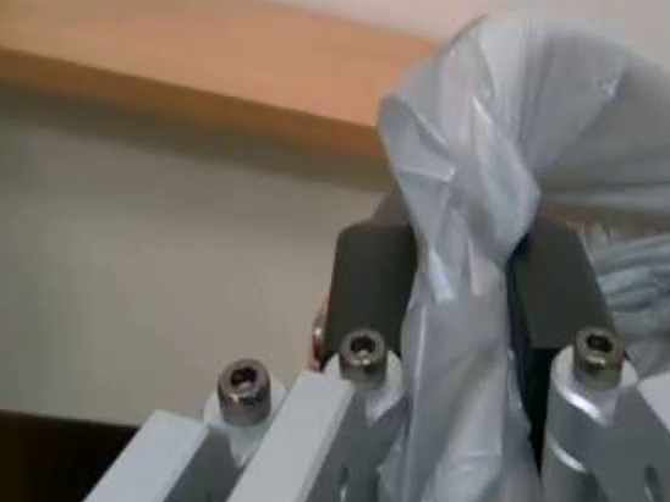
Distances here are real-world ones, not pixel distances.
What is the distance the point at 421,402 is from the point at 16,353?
1.017 ft

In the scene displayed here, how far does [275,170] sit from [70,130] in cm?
10.0

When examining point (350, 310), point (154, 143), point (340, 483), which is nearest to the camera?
point (340, 483)

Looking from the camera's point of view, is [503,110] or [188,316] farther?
[188,316]

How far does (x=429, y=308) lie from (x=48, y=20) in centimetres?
31.7

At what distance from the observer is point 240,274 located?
334 millimetres

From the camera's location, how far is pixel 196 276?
33.4cm

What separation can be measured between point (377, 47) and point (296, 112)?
0.783 feet

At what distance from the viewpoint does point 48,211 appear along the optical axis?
31.8cm

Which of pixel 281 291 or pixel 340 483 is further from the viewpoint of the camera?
pixel 281 291

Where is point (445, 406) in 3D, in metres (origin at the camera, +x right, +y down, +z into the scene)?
(0.019, 0.020, 0.103)

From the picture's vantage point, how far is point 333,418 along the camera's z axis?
0.084 m

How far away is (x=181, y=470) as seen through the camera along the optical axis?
82 millimetres

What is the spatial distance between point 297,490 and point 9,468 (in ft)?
1.571

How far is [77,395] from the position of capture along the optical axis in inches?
14.11

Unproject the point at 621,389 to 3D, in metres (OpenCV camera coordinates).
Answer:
(0.045, 0.016, 0.090)

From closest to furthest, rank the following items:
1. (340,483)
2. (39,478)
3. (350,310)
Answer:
(340,483) → (350,310) → (39,478)

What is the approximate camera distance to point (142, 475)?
0.081 meters

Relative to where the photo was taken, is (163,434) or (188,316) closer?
(163,434)

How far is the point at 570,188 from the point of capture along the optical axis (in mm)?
142

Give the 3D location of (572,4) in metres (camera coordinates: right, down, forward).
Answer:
(0.261, -0.203, 0.624)

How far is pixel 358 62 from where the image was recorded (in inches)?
16.80

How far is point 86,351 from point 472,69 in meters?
0.290
